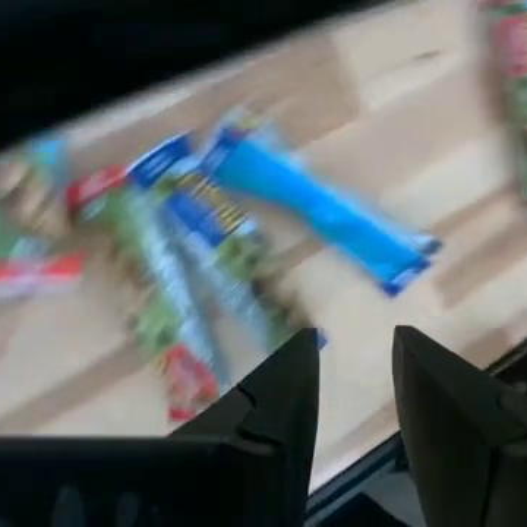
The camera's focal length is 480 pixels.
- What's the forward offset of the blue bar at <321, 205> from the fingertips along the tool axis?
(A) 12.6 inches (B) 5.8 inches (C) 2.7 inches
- B
